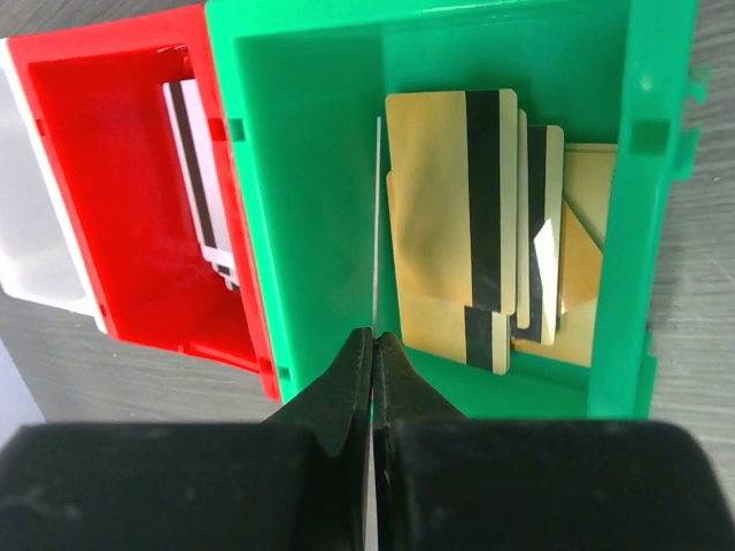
Which is nearer to the camera, would you say: the spot at pixel (414, 56) or the spot at pixel (388, 338)? Tell me briefly.
The spot at pixel (388, 338).
How much distance separates the camera from the spot at pixel (534, 59)? Tell me briefly.
Maybe 163 millimetres.
What depth does the camera see the spot at pixel (557, 61) at? Tell me briefly.
I'd say 159 millimetres.
How far off is the spot at pixel (436, 414) from whoever took this picture? Tell me briefly.
Its depth is about 83 millimetres.
Can you tell how far the spot at pixel (312, 119) is from the camera? Tell me briefly.
That's 167 millimetres.
What's the depth to the spot at pixel (253, 114)? Tell me briefly.
Close to 146 millimetres.
The spot at pixel (534, 59) is how far from the spot at pixel (253, 114)? Tell me briefly.
I'd say 93 millimetres.
